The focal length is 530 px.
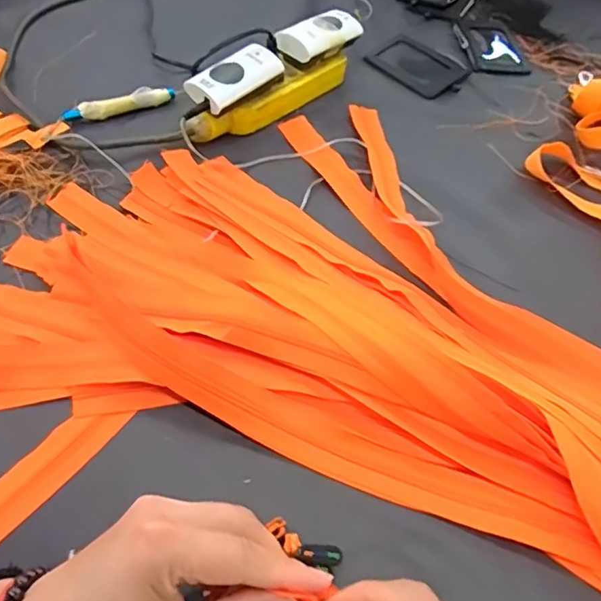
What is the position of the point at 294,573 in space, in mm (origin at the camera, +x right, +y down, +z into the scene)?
(-3, 126, 242)

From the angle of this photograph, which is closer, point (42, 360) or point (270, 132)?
point (42, 360)

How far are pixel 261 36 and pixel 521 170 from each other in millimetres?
305

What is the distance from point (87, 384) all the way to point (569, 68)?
673mm

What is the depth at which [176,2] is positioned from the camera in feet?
2.37

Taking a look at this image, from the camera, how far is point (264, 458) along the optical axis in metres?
0.37

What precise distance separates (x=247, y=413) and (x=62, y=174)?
1.014ft

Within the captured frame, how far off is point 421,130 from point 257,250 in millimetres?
265

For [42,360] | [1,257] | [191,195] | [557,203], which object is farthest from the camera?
[557,203]

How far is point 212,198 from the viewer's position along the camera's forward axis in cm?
50.3

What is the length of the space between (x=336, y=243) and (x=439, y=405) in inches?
6.97

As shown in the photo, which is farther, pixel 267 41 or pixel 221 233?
pixel 267 41

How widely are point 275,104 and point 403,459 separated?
0.39 m

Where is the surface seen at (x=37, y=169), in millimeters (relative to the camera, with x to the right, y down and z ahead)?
(-255, -127, 495)

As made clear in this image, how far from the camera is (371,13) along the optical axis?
0.72 meters

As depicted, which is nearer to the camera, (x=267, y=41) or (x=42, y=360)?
(x=42, y=360)

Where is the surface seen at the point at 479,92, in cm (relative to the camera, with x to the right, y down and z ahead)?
(20.7, -24.3, 65.4)

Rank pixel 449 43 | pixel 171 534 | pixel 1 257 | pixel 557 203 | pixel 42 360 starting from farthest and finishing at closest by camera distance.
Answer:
pixel 449 43 > pixel 557 203 > pixel 1 257 > pixel 42 360 > pixel 171 534

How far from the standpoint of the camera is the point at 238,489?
1.146ft

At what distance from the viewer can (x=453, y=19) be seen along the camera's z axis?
0.73m

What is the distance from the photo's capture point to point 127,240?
454 mm

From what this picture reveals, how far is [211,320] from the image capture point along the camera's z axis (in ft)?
1.26

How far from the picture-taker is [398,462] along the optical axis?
372 millimetres
